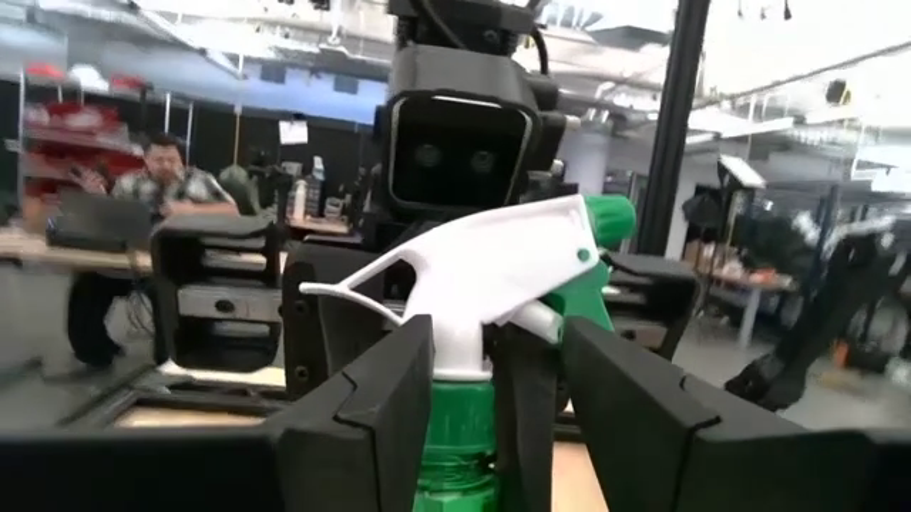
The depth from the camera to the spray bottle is 11.2 cm.
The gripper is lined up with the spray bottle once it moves 0.1 cm right and 1.6 cm up.
